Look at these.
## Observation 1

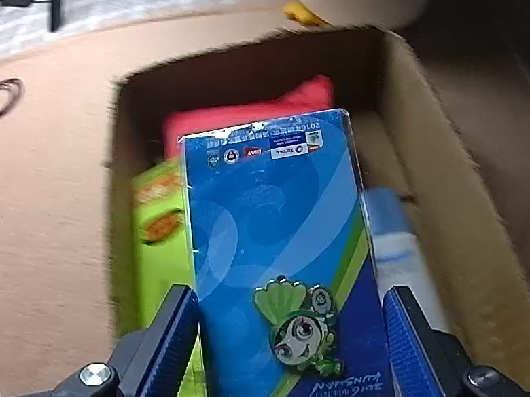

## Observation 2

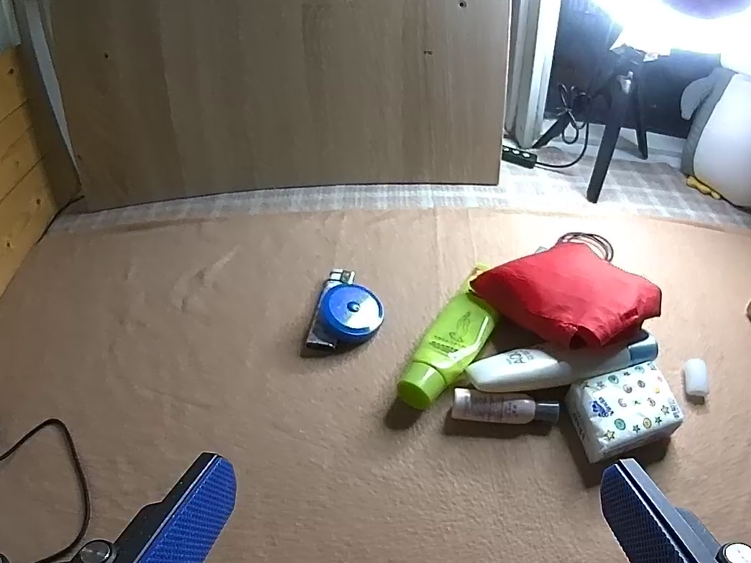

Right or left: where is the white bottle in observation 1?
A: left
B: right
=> B
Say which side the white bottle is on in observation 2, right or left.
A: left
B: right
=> B
